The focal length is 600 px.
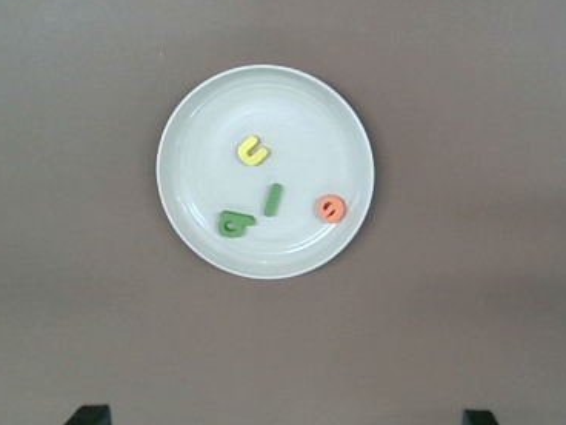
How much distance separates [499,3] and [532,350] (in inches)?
13.48

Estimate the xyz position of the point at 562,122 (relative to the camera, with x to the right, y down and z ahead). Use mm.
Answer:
(261, -84, 534)

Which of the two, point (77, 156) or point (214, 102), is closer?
point (214, 102)

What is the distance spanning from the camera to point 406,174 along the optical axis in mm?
559

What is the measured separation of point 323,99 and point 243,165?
0.323ft

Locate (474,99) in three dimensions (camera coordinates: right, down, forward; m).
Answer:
(0.177, -0.105, 0.537)

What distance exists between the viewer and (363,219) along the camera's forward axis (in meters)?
0.552

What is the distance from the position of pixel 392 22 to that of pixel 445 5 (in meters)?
0.049

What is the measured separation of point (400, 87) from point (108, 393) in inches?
17.17

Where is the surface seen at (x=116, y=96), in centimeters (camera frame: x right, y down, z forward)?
(-15.4, -10.8, 56.7)

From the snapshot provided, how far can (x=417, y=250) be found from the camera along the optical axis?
57.6 cm

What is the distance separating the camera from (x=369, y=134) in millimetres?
554

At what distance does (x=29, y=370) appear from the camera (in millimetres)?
646

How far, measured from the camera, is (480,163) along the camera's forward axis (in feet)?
1.806

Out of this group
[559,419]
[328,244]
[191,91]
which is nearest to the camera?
[191,91]

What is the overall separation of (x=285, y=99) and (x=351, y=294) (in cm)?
20.3

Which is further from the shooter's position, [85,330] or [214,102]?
[85,330]

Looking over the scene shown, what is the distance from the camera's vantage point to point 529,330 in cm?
58.6

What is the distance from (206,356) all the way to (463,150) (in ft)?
1.090

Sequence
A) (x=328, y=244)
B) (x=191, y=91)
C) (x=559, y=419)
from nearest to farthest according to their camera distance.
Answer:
1. (x=191, y=91)
2. (x=328, y=244)
3. (x=559, y=419)

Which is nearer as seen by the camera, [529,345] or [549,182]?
[549,182]

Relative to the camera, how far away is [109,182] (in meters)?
0.588

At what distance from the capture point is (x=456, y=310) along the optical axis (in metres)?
0.588
